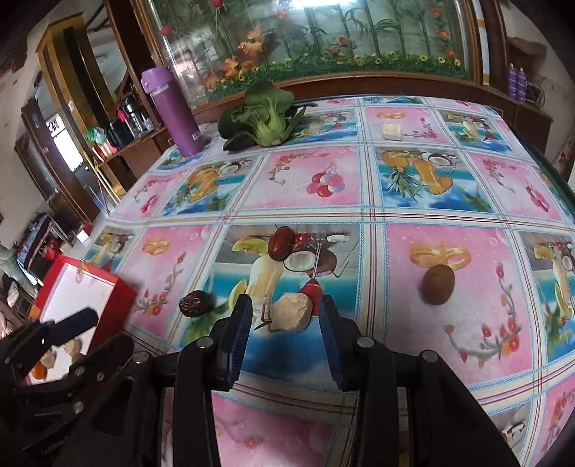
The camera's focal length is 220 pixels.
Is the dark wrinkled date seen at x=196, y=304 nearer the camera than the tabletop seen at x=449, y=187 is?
Yep

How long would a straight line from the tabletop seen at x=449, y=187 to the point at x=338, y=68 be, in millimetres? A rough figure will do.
distance from the tabletop seen at x=449, y=187 to the point at x=338, y=68 is roughly 1081 mm

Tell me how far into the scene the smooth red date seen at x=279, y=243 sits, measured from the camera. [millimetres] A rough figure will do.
Measured from the camera, the smooth red date seen at x=279, y=243 is 168 mm away.

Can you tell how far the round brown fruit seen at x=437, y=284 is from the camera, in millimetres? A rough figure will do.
From the viewpoint of this photo, the round brown fruit seen at x=437, y=284 is 108 mm away.

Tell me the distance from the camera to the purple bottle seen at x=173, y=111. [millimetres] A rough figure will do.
Relative to the camera, the purple bottle seen at x=173, y=111 sits at a depth of 347 mm.

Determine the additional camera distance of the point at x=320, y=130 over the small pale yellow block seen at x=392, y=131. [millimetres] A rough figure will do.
Subtracting the depth of the small pale yellow block seen at x=392, y=131 from that of the point at x=320, y=130 gives 78 mm.

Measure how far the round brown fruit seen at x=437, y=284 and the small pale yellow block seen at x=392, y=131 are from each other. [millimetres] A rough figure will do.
The small pale yellow block seen at x=392, y=131 lies at a distance from the round brown fruit seen at x=437, y=284 of about 231 mm.

